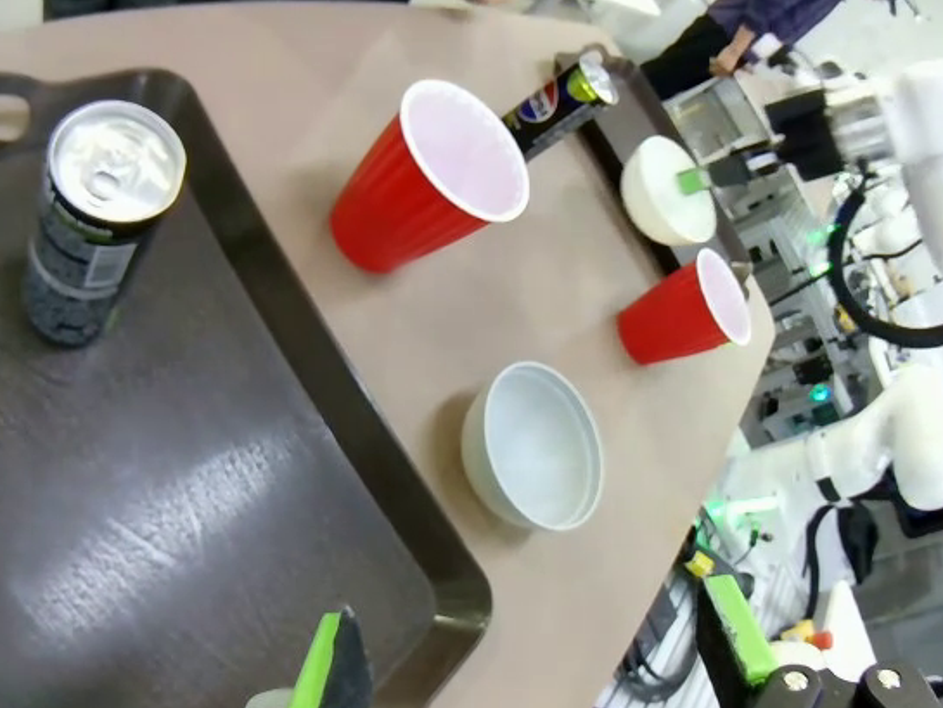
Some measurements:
If the red cup at (457, 156) and the can at (115, 161) swapped places, would the red cup at (457, 156) end up closer to the camera than it is now? -> Yes
Counting pixel columns from the left edge, does the can at (115, 161) come after the middle column? -> No
Leave the leftmost of the two items and take the other. Which one gets taken, the can at (115, 161) or the red cup at (457, 156)? -> The red cup
Would a student be correct in claiming the camera is closer to the red cup at (457, 156) than to the can at (115, 161)? -> No
